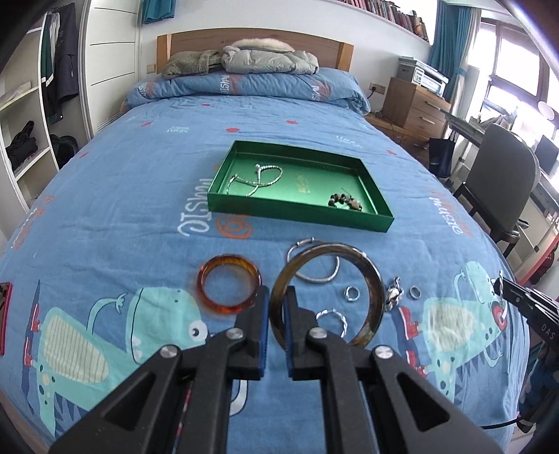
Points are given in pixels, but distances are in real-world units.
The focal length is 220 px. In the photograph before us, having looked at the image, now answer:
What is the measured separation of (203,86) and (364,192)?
1.126 meters

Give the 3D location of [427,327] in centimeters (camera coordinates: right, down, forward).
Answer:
(21.1, 12.8, 22.5)

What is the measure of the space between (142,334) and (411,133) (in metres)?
2.039

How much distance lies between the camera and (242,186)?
0.376m

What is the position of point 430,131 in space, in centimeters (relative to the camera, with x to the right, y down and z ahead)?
(138.5, -93.7, 139.4)

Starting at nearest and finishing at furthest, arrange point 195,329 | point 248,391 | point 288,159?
point 248,391
point 195,329
point 288,159

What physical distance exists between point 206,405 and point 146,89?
4.789ft

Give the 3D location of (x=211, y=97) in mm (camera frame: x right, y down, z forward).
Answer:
(-356, -747, 951)

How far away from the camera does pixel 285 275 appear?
117 millimetres

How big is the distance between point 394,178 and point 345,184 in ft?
0.662

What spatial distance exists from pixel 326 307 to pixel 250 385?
12.4cm

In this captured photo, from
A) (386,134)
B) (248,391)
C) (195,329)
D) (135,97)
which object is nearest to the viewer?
(248,391)

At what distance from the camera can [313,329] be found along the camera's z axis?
7.9 centimetres

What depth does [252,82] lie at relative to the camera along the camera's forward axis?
1004mm

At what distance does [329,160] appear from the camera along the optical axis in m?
0.476

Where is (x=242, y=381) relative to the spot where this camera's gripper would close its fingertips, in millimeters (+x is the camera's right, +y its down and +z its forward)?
(-34, 111, 46)

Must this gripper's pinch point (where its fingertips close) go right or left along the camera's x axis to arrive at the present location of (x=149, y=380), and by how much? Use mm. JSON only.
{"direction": "left", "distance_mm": 40}

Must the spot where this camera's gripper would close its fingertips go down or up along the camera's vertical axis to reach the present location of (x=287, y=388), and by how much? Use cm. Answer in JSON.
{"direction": "down", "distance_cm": 11.9}

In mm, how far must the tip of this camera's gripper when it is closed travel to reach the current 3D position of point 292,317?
41

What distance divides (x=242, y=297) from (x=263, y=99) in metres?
1.130

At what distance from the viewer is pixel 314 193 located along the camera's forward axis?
15.26 inches

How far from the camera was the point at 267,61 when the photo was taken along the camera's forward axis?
36.81 inches

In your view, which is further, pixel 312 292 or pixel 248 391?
pixel 312 292

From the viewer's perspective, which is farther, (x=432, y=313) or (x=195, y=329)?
(x=432, y=313)

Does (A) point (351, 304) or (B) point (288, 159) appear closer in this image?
(A) point (351, 304)

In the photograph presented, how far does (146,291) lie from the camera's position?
8.69 inches

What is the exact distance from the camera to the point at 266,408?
0.160m
